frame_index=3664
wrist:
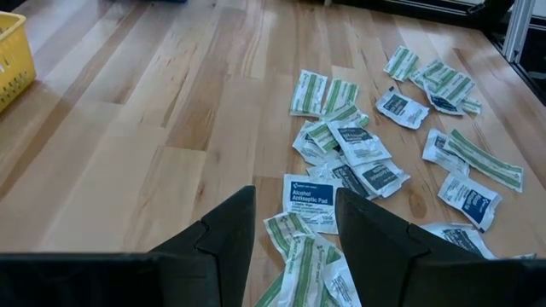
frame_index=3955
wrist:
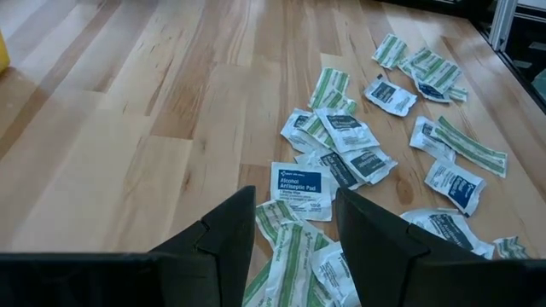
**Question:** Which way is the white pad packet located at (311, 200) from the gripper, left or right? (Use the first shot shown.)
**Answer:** Confirmed: right.

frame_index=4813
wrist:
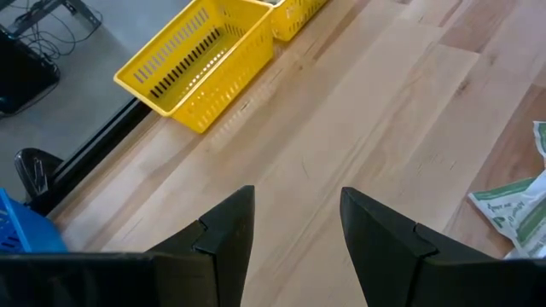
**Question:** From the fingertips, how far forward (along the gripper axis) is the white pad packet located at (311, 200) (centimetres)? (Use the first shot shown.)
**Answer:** About 11.3 centimeters.

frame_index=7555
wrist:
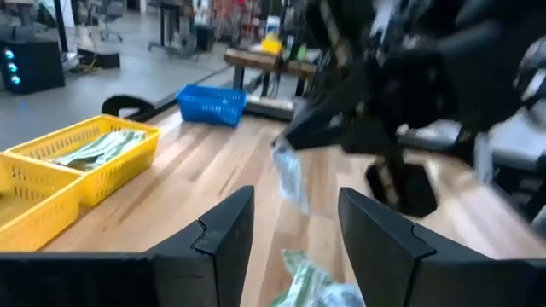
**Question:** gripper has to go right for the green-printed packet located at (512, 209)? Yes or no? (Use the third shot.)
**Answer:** Yes

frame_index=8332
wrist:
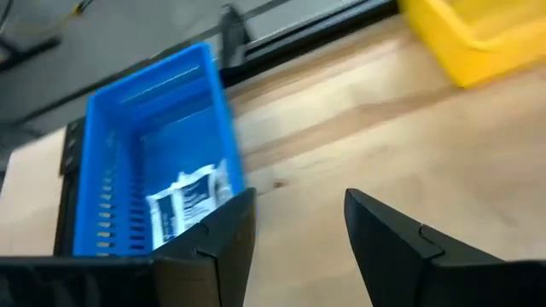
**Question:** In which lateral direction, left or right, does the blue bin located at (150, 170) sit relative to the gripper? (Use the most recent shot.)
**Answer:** From what I can see, left.

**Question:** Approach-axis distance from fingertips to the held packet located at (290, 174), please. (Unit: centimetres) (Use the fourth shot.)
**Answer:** Approx. 7.7 centimeters.

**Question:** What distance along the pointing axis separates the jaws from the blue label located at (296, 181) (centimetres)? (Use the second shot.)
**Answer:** 12.0 centimeters or so.

